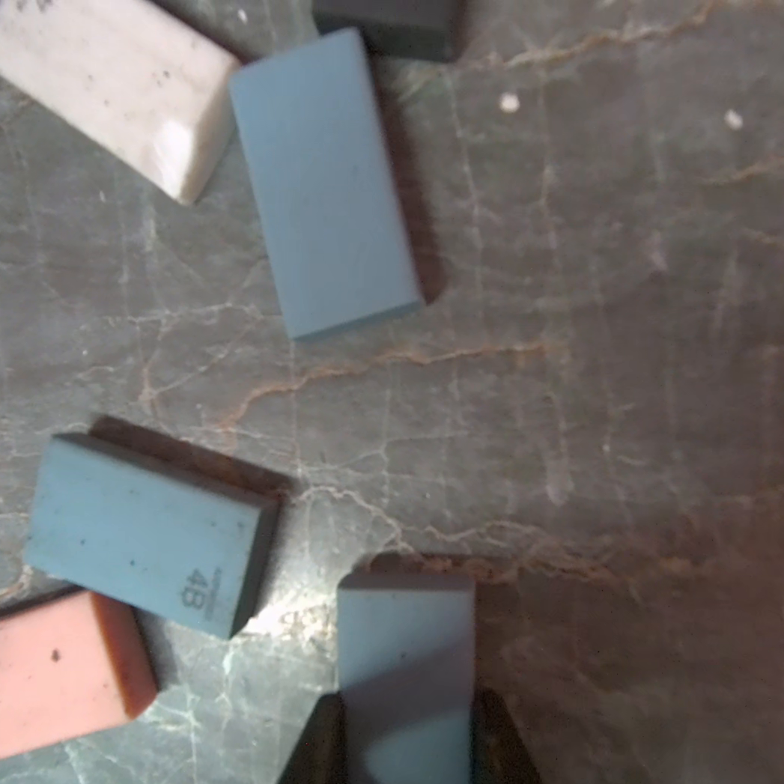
1. After a left-right flip of the image, is the blue-grey eraser seen at column 302, row 98 to the right or left of the salmon eraser seen at column 38, row 678?
(A) right
(B) left
B
2. Which way would a fan aimed from the blue-grey eraser seen at column 302, row 98 at the salmon eraser seen at column 38, row 678 push the air, right or left as seen by the camera?
(A) left
(B) right
A
